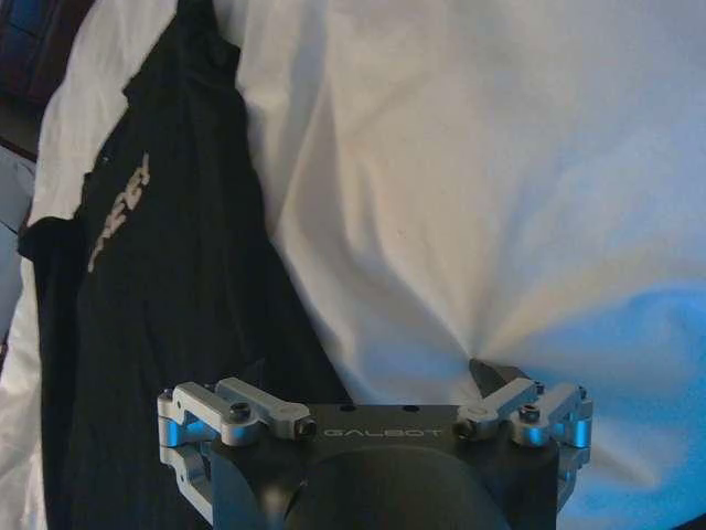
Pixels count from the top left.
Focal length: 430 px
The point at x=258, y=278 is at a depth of 28.7 cm.
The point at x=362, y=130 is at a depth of 27.1 cm.
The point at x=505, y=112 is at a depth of 20.2 cm.
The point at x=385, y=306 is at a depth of 23.2 cm.
